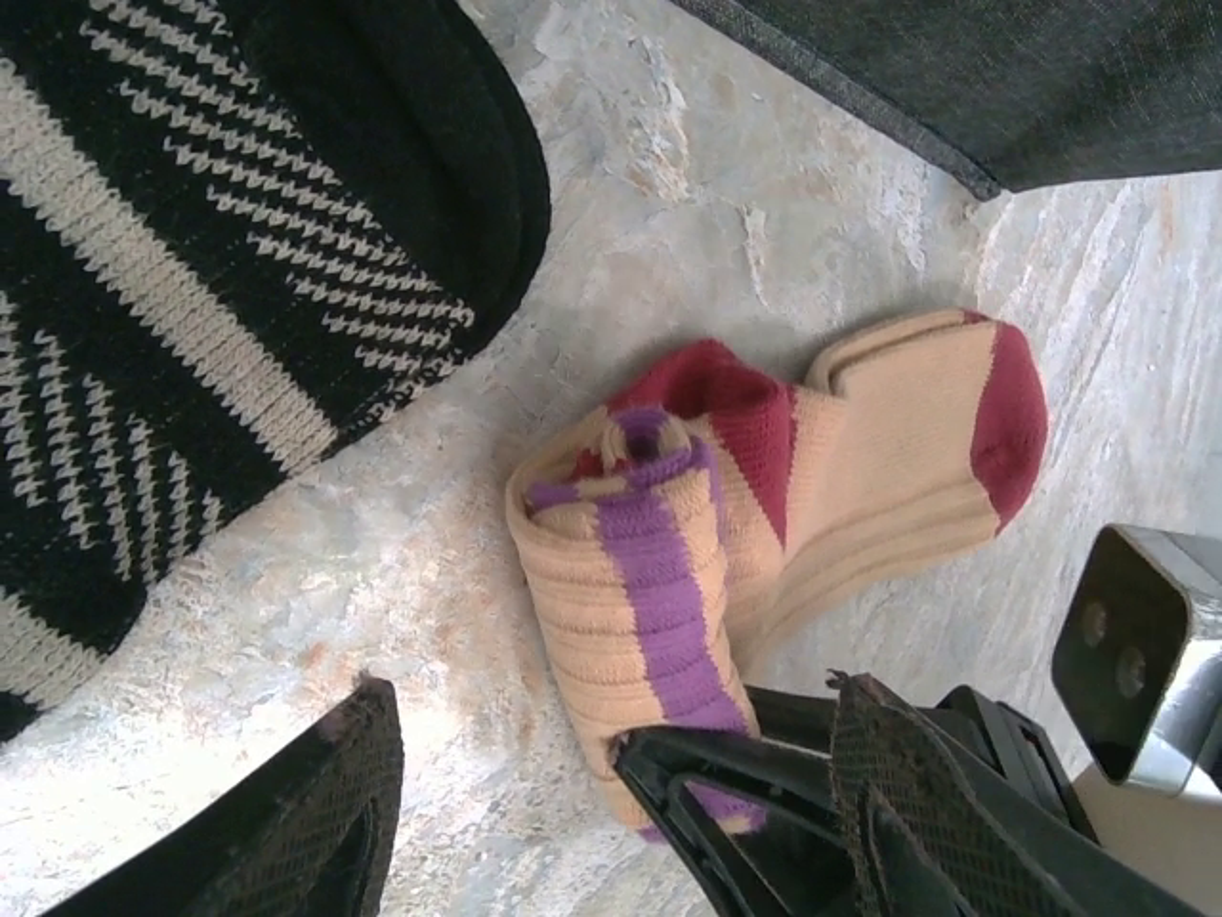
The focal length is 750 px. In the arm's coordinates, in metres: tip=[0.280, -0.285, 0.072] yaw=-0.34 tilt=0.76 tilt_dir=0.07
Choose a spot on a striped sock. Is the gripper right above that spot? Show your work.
Striped sock: pixel (172, 287)
Where the gripper would land: (397, 585)
Offset right in the picture ≈ -0.034 m
Offset up in the picture ≈ 0.056 m
Picture right, in the arm's axes = (cos(yaw), sin(yaw)) = (cos(-0.34), sin(-0.34)) = (0.943, -0.333)
Picture up, in the arm's axes = (-sin(yaw), cos(yaw)) = (0.333, 0.943)
Move = offset right × picture right + offset up × picture up = -0.034 × (0.943, -0.333) + 0.056 × (0.333, 0.943) = (-0.013, 0.064) m
Goal = tip + move = (0.280, -0.285) + (-0.013, 0.064) = (0.267, -0.221) m
Distance to move = √((-0.013)² + 0.064²) = 0.065 m
Lined up (within 0.02 m)? 0.065 ≥ 0.02, so no
